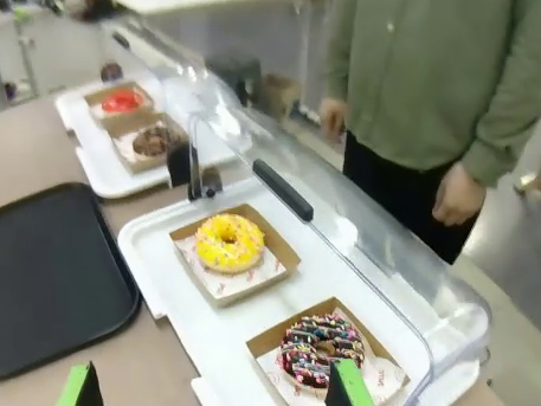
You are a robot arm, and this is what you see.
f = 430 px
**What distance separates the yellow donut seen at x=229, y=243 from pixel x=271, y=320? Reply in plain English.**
About 0.123m apart.

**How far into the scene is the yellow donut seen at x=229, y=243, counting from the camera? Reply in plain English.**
The depth is 0.566m.

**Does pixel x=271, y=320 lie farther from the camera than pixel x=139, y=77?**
no

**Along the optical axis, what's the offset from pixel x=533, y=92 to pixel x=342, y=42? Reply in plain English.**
0.230m more distance.

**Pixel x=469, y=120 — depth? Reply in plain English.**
I'd estimate 0.589m.

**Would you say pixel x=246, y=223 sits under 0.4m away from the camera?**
no

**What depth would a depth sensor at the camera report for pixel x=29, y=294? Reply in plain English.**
It's 0.516m away.

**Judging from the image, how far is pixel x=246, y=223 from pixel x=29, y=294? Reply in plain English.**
0.318m or so.

